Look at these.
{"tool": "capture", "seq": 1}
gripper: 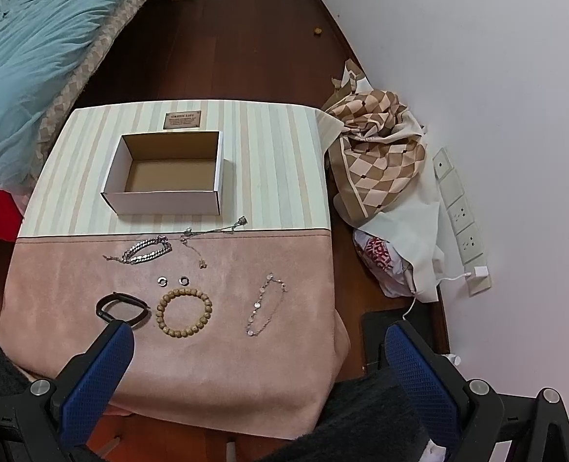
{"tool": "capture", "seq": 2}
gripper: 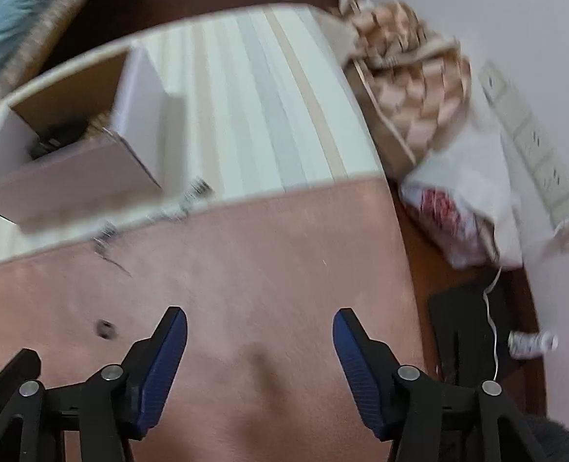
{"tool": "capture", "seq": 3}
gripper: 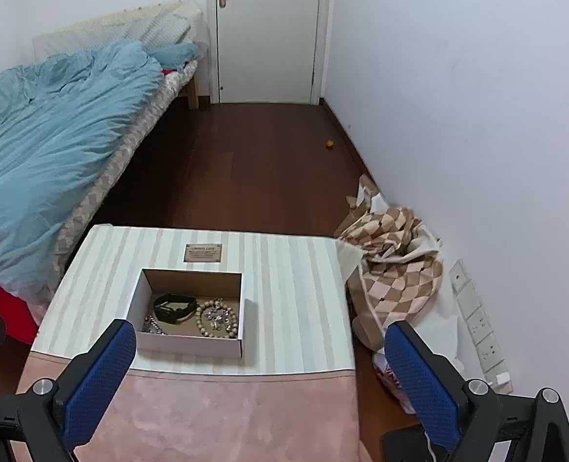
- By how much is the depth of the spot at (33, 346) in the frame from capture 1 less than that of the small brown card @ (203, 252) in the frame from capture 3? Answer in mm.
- 264 mm.
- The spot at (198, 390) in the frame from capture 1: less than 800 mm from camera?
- Yes.
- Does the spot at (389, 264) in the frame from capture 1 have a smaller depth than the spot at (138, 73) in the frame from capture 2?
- No.
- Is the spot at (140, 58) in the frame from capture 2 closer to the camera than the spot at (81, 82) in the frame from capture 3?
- Yes.
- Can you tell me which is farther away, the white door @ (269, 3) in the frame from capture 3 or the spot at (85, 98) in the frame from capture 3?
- The white door @ (269, 3) in the frame from capture 3.
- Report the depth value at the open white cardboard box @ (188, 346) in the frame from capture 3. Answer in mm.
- 407 mm.
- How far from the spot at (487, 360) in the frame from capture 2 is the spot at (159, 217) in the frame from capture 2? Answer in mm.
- 719 mm.
